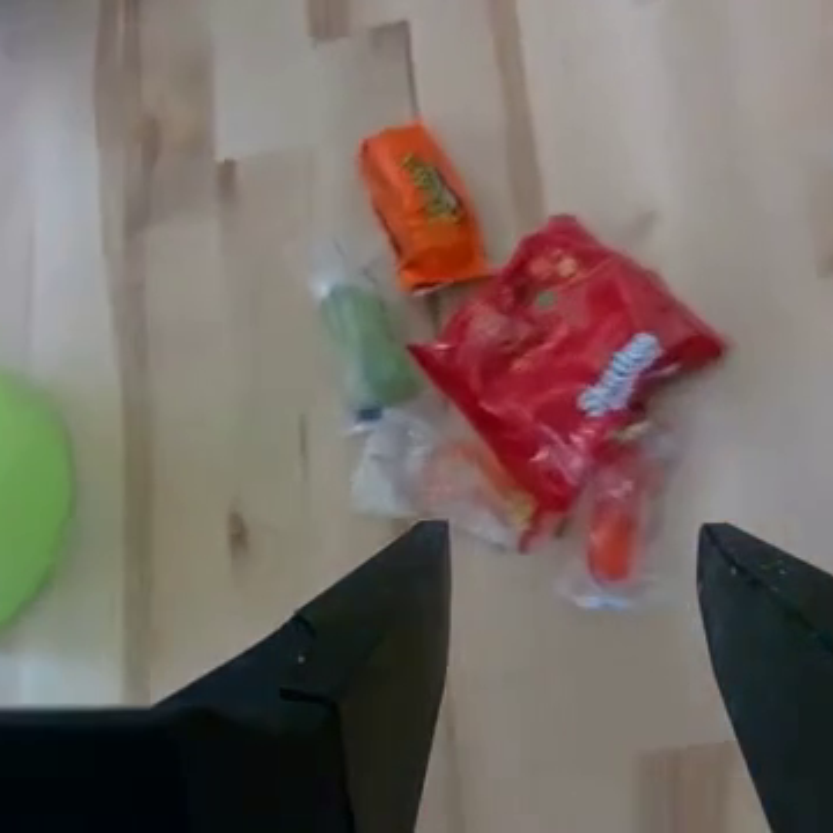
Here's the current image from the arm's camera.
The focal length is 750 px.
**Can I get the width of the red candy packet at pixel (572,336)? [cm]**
Close to 7.5 cm.

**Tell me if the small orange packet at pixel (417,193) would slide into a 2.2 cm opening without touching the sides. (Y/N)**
N

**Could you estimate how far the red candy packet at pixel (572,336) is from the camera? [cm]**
About 24.0 cm from the camera.

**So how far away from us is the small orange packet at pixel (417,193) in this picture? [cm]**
Around 26.6 cm.

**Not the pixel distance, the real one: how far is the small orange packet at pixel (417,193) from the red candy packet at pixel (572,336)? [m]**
Just about 0.080 m.

